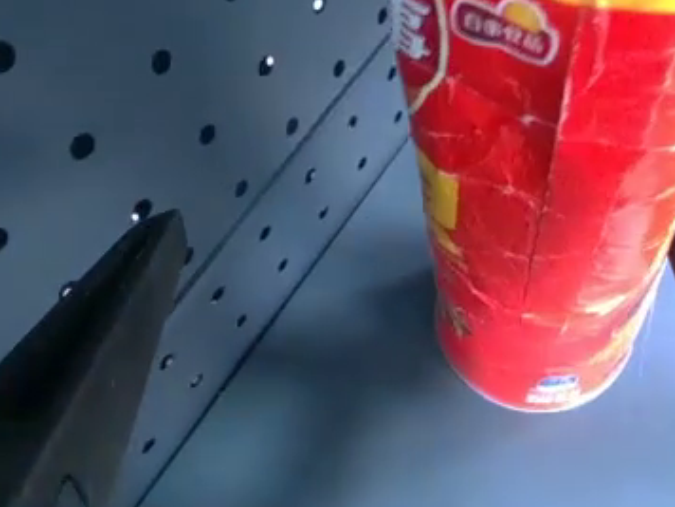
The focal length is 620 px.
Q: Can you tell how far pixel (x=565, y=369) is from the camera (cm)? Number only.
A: 17
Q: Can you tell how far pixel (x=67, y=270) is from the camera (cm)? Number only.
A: 14
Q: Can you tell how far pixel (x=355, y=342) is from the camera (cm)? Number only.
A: 22
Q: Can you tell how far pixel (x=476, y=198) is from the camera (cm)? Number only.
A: 12
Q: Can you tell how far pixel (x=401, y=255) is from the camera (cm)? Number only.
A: 23
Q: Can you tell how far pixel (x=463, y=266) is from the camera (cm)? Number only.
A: 15
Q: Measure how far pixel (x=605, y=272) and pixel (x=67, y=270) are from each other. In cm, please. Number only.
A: 11
